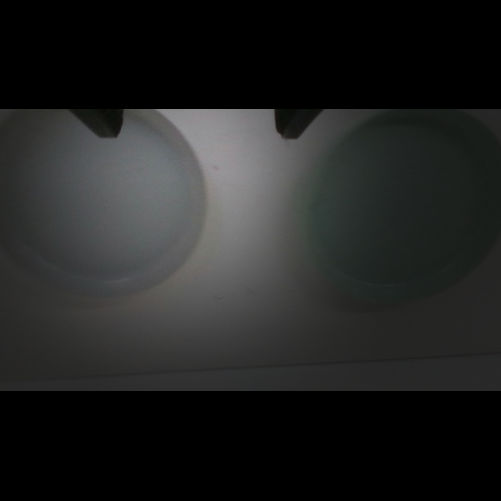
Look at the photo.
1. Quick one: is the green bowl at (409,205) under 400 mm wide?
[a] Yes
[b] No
a
